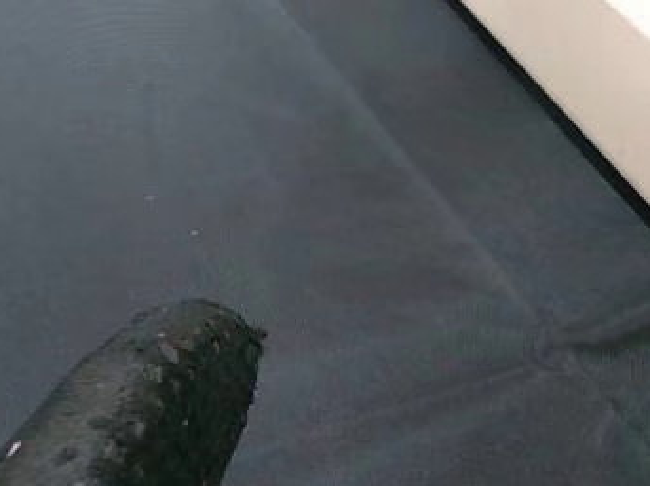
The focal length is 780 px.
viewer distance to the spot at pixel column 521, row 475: 0.141 meters
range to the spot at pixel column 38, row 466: 0.066 meters
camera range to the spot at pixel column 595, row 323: 0.170 meters
